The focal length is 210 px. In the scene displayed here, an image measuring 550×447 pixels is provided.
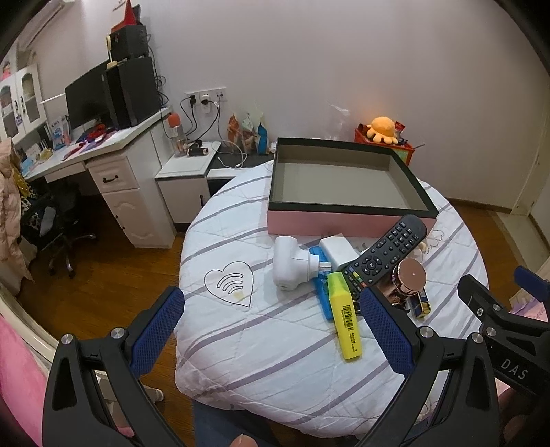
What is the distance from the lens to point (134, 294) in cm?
99.7

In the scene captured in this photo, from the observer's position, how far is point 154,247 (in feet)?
4.007

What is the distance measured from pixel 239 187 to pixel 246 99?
93.2 cm

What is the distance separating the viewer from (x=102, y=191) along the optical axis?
87.0 cm

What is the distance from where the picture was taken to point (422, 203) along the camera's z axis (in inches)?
12.30

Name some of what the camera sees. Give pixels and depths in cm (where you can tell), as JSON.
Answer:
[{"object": "white block", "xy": [337, 249], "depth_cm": 27.6}, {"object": "white striped cloth", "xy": [261, 330], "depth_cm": 21.8}, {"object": "black remote", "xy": [385, 251], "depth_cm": 24.5}, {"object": "rose-gold round tin", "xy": [410, 275], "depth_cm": 20.6}, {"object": "office chair", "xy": [58, 220]}, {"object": "white plug adapter", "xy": [288, 264], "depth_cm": 23.3}]

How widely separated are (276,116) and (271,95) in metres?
0.137

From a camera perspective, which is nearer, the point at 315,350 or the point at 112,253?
the point at 315,350

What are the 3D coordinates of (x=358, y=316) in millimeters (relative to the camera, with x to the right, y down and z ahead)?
(106, 109, 225)

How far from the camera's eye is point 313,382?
0.172m

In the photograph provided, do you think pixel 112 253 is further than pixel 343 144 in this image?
Yes

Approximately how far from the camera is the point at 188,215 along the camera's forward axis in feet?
3.961

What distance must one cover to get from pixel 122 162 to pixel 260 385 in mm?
999

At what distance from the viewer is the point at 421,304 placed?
8.13 inches

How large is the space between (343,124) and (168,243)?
1.253 m

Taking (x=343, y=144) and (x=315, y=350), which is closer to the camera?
(x=315, y=350)

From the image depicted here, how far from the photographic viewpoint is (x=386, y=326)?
7.5 cm

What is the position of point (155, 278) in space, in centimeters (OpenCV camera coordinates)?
(-66.5, 30.4, 107.8)
